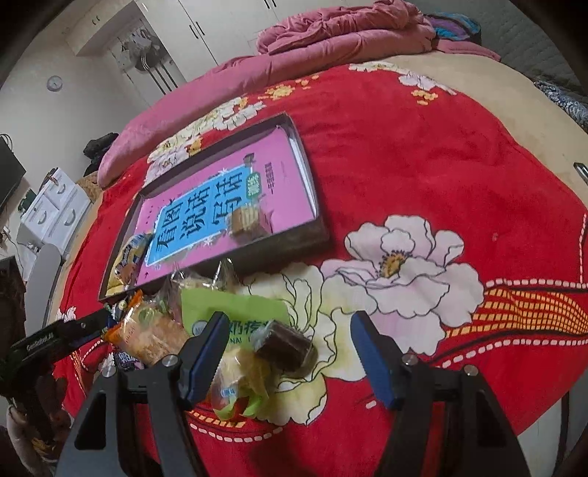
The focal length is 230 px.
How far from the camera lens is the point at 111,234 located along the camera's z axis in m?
0.361

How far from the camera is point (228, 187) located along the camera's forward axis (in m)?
0.271

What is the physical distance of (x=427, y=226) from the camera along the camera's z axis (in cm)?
14.2

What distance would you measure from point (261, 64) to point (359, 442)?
0.786m

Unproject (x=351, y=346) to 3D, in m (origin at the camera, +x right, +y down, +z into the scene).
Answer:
(0.037, 0.056, 0.129)

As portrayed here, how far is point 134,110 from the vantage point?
2067 mm

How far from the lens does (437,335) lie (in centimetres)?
10.9

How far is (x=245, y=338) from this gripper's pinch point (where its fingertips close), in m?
0.038

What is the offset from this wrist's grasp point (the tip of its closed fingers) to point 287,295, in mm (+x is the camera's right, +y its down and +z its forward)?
(-5, -7, 41)

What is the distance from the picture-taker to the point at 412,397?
2.18 inches

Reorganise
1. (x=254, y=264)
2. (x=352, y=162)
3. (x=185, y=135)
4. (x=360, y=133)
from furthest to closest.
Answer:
1. (x=185, y=135)
2. (x=360, y=133)
3. (x=352, y=162)
4. (x=254, y=264)

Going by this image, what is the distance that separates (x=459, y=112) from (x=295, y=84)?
357 mm

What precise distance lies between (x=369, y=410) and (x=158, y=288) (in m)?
0.205

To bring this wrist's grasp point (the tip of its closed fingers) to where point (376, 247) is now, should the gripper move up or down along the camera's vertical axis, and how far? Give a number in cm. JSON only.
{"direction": "up", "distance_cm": 4.3}

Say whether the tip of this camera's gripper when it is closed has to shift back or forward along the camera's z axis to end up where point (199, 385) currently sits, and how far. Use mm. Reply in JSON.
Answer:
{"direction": "back", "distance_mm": 59}

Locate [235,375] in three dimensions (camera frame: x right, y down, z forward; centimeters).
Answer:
(-3.4, 7.3, 12.2)

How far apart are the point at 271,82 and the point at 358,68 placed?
0.280m

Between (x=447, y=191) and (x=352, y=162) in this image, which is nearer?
(x=447, y=191)

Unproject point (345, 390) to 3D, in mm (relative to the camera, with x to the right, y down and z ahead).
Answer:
(32, 80, 116)

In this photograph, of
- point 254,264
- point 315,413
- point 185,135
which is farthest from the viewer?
point 185,135

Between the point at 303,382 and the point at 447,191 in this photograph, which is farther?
the point at 447,191

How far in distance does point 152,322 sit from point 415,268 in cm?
19.0

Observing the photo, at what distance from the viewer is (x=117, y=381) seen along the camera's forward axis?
0.186 feet

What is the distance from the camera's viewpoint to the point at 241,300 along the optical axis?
0.151 meters

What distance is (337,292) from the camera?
0.152 m

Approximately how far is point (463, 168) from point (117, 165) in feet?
3.113

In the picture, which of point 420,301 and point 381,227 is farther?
point 381,227
